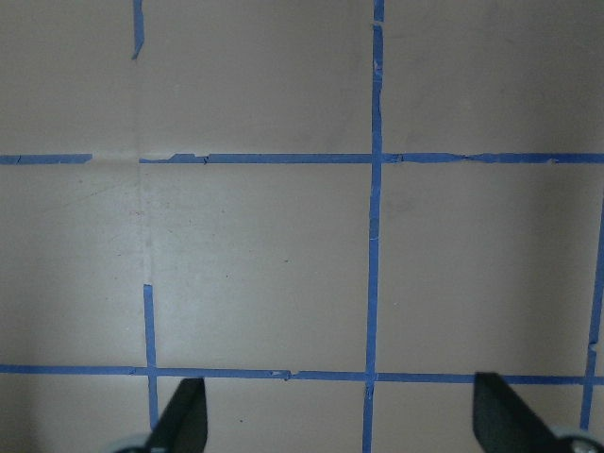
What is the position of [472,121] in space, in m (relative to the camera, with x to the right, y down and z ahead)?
(0.168, -0.104, 0.445)

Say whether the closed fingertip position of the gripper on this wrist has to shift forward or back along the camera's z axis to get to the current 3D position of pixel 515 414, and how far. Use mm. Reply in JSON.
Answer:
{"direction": "back", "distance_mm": 42}

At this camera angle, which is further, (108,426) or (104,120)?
(108,426)

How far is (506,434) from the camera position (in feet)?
0.40

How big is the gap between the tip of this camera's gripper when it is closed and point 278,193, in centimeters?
32.0

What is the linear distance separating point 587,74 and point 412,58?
6.87 inches

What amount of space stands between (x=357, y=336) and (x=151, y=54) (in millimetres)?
370

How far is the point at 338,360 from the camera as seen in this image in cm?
48.5

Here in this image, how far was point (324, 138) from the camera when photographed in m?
0.45

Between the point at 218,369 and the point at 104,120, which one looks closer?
the point at 104,120

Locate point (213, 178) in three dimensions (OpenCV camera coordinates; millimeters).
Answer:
(-100, -48, 464)

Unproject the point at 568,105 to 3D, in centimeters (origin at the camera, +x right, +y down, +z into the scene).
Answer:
(26.3, -12.0, 43.8)

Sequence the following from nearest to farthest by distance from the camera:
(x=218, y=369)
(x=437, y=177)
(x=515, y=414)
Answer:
1. (x=515, y=414)
2. (x=437, y=177)
3. (x=218, y=369)

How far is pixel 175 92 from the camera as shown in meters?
0.45

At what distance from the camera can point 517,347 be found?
47.4cm

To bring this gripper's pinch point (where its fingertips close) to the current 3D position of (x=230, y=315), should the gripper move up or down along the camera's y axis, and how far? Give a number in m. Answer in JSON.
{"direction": "down", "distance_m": 0.042}

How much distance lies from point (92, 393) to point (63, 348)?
61mm

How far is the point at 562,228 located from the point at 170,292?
424 mm

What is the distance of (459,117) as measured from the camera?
445 millimetres

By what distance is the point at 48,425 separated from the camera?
0.51 meters

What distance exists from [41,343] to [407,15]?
533 millimetres

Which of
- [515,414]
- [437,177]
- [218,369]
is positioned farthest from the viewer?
[218,369]

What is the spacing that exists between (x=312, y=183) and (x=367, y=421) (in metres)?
0.28

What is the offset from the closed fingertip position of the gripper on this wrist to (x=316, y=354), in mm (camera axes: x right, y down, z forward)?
(-1, 85, 325)

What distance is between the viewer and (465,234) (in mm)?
460

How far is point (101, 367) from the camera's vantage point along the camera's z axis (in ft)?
1.63

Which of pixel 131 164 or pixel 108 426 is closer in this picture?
pixel 131 164
